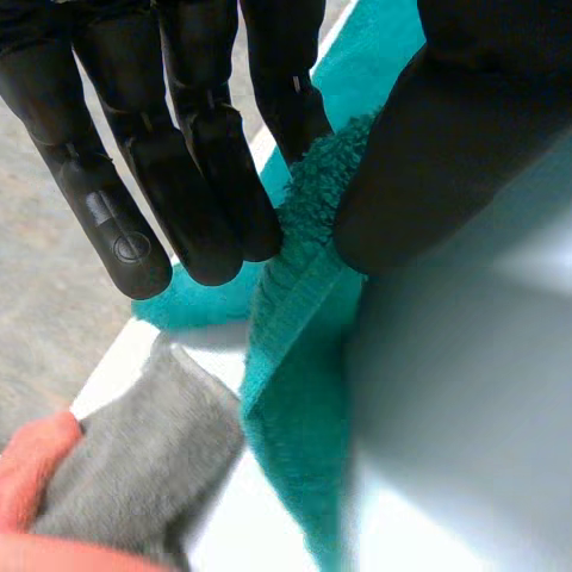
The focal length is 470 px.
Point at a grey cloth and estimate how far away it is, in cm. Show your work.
Position in the image: (157, 447)
Edge pixels: (109, 546), (190, 359)
Size in pixels = √((190 − 109)² + (546 − 359)²) = 204 px
Physical size ≈ 9.0 cm
Distance from the camera = focal length × physical size / size in pixels = 470 × 9.0 / 204 = 20.7 cm
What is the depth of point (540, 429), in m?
0.119
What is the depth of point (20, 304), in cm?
56.2
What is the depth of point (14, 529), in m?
0.205
